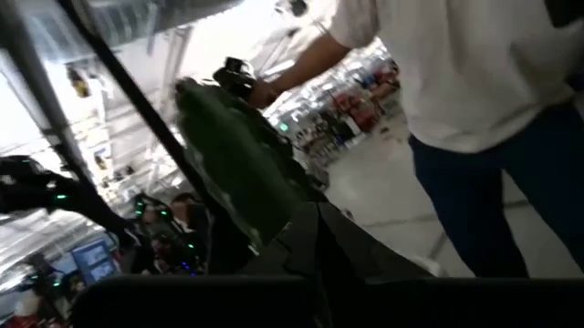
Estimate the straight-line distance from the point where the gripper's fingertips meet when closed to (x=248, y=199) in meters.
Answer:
0.098

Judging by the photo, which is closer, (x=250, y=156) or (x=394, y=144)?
(x=250, y=156)

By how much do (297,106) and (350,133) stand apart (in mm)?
1298

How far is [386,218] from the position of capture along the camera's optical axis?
9.647 feet

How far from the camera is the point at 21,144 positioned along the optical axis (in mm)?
3381

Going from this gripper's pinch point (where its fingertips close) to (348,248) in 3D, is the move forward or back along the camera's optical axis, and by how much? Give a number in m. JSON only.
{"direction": "back", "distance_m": 0.038}

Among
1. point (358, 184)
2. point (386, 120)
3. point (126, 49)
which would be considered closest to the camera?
point (126, 49)

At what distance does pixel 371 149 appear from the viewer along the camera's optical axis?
16.988 feet

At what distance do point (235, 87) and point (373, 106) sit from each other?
572.0cm

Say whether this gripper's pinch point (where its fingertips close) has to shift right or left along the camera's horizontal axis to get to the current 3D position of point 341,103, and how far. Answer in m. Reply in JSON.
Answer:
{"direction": "right", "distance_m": 0.968}

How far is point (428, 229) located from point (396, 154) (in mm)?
2087

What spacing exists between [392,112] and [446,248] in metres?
4.703

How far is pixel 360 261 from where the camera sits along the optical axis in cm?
6.5

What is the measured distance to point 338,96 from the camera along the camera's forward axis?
602.6 cm

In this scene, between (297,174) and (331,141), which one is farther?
(331,141)

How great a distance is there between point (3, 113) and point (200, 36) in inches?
86.32

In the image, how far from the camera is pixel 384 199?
334.3cm

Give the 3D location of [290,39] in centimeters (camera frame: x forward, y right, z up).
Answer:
(493.9, -5.9, 212.9)

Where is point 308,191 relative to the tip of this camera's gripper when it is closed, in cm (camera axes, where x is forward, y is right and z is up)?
(9.6, 0.0, 0.1)

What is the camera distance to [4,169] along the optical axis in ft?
1.902

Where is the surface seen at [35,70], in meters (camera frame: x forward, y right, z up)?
(1.762, -1.562, 0.578)

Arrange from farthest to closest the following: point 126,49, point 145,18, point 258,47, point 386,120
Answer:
point 386,120 > point 258,47 > point 126,49 > point 145,18

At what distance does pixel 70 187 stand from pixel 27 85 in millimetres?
1811

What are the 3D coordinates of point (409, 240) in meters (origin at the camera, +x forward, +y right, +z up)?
(2.473, 0.967, -0.620)

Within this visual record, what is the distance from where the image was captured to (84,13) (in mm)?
715

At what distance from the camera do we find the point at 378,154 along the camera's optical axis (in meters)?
4.862

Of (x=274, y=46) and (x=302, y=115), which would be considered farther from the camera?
(x=302, y=115)
